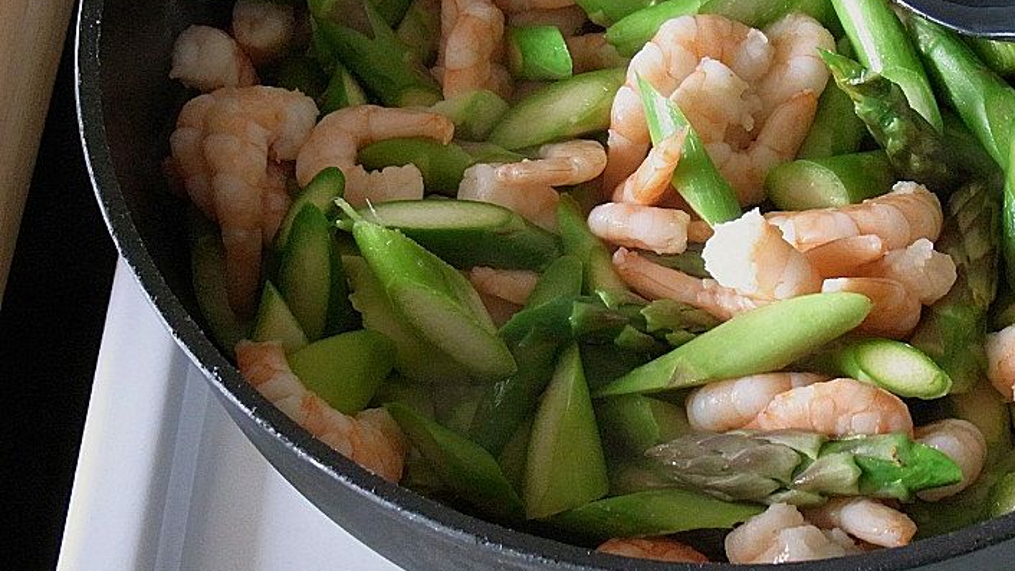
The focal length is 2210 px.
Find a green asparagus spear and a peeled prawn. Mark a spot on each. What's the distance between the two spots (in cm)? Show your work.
Green asparagus spear: at (805, 466), depth ≈ 41.6 cm
Peeled prawn: at (242, 170), depth ≈ 45.0 cm
Gap in the image plane ≈ 12.6 cm
Depth gap = 45.0 - 41.6 = 3.4 cm
Distance = √(gap in the image plane² + depth gap²) = √(12.6² + 3.4²) = 13.1 cm
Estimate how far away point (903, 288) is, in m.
0.437
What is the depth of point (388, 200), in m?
0.452
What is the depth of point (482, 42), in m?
0.479
